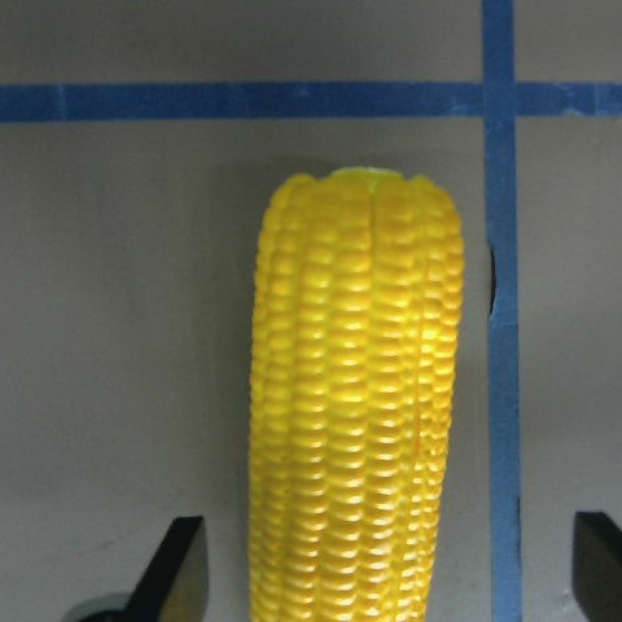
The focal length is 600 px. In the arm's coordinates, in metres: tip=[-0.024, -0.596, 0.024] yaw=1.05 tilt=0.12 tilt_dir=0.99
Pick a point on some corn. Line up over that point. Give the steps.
Corn: pixel (362, 255)
Spot straight below the gripper: (384, 528)
Gap right in the picture: about -0.010 m
Gap up in the picture: about 0.073 m
Picture right, in the arm's axes = (cos(yaw), sin(yaw)) = (cos(1.05), sin(1.05)) = (0.498, 0.867)
Picture up, in the arm's axes = (-sin(yaw), cos(yaw)) = (-0.867, 0.498)
Move = gap right * picture right + gap up * picture up = -0.010 * (0.498, 0.867) + 0.073 * (-0.867, 0.498) = (-0.068, 0.028) m
Target = tip + move = (-0.024, -0.596) + (-0.068, 0.028) = (-0.092, -0.568) m
Length of the move = sqrt((-0.068)^2 + 0.028^2) = 0.074 m
Lined up before moving (within 0.02 m)? 0.074 >= 0.02, so no
